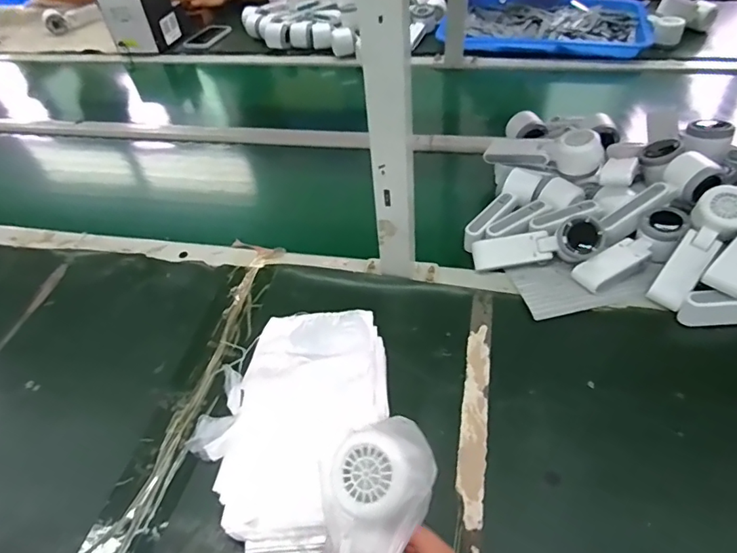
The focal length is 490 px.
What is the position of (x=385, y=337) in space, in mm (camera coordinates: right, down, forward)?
(21, 73, 589)

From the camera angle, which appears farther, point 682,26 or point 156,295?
point 682,26

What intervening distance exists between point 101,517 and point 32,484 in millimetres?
95

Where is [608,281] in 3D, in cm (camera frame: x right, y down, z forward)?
(30.3, 0.6, 61.3)

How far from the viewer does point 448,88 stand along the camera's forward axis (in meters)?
1.16

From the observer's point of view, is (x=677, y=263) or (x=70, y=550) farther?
(x=677, y=263)

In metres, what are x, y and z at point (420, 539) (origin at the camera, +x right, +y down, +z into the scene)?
(0.034, 0.171, 0.316)

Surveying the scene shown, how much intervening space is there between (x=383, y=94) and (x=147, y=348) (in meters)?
0.43

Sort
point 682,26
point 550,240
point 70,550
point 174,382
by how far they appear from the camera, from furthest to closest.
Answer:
point 682,26 > point 550,240 > point 174,382 > point 70,550

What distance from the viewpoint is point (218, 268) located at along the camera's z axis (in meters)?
0.71

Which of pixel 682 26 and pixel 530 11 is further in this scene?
pixel 530 11

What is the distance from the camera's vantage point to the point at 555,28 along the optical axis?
112.7cm

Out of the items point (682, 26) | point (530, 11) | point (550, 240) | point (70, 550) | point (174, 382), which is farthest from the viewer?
point (530, 11)

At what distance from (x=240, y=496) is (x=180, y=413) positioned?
0.480ft

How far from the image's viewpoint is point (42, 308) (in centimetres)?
68.4

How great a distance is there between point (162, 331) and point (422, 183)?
83.0 cm

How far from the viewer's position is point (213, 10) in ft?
4.68

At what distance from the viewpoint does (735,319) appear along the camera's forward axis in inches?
21.90

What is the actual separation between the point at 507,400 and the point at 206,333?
1.236ft

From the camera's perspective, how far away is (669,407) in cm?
50.8

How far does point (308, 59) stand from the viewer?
1.20 metres

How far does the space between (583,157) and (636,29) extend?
2.184ft

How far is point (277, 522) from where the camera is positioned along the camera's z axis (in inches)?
17.16
